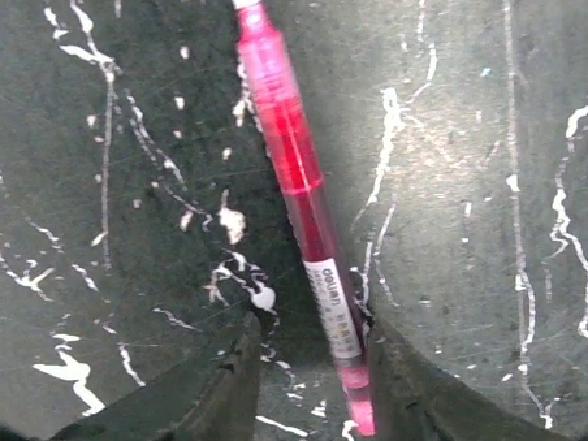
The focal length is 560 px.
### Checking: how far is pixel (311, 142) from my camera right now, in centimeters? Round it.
13 cm

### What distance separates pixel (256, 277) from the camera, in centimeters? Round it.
14 cm

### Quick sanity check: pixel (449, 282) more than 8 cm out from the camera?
yes

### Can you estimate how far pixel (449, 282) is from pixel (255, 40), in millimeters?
78 mm

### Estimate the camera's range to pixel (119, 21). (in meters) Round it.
0.12 m

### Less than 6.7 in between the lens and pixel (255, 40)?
yes

